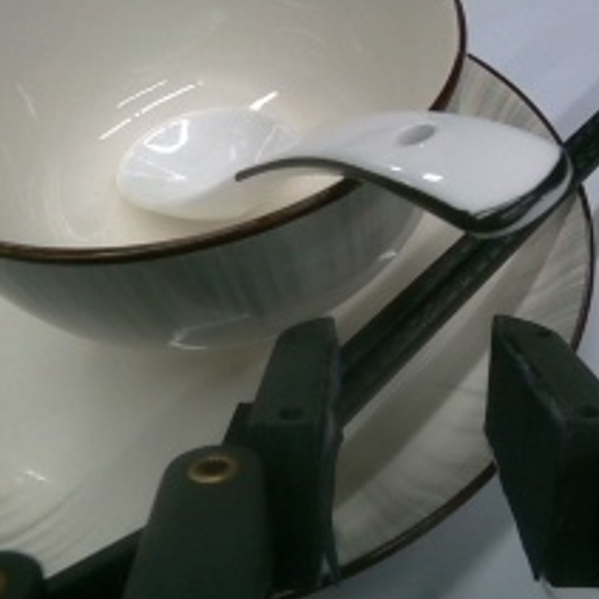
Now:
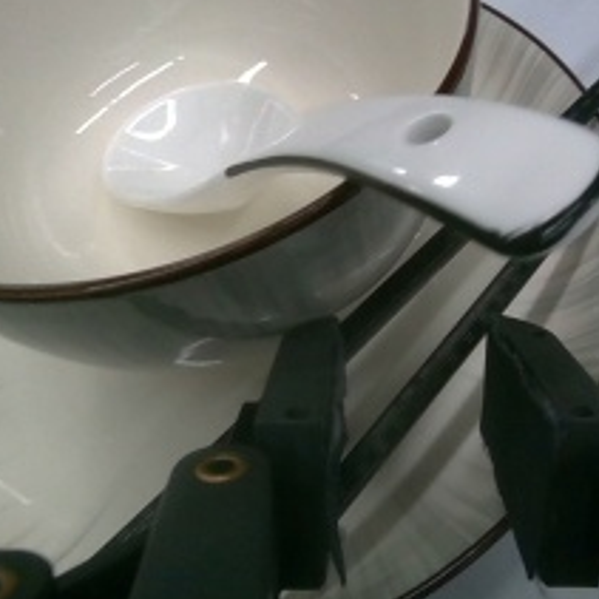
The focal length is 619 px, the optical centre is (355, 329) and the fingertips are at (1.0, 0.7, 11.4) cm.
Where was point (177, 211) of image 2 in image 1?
[183, 215]
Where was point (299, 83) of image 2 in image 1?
[304, 111]
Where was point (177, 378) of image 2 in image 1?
[171, 360]
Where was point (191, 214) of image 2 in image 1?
[196, 219]
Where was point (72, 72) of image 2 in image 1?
[102, 84]
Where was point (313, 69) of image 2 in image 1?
[317, 100]
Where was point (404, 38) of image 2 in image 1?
[400, 68]
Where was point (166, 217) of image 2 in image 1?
[171, 220]
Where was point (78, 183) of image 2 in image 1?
[94, 183]
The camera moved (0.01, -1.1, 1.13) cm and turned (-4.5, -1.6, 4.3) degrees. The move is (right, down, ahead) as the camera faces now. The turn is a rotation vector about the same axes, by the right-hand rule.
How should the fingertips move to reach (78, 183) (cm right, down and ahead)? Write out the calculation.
Match in image 1: (94, 183)
Lens distortion: small
Without the rotation = (94, 183) rotated by (4.5, 1.6, -4.3) degrees = (97, 152)
Disparity in y = 152 - 183 = -31 px
Pixels from centre = 152 - 329 = -177 px
Depth = (focal length × move down - pixels from centre × move ahead) / disparity = (619 × (-1.1) - (-177) × 1.13) / (-31) = (-680.9 - (-200.01)) / (-31) = -480.89 / (-31) = 15.5 cm
Right of the camera = (x - centre x) × depth / focal length = (78 - 355) × 15.5 / 619 = -6.9 cm
Down from the camera = (y - centre y) × depth / focal length = (183 - 329) × 15.5 / 619 = -3.7 cm
From the fingertips = (right, down, depth) - fingertips = (-6.9, -3.7, 15.5) - (1.0, 0.7, 11.4) = (-7.9, -4.4, 4.1) cm
Between the fingers? no
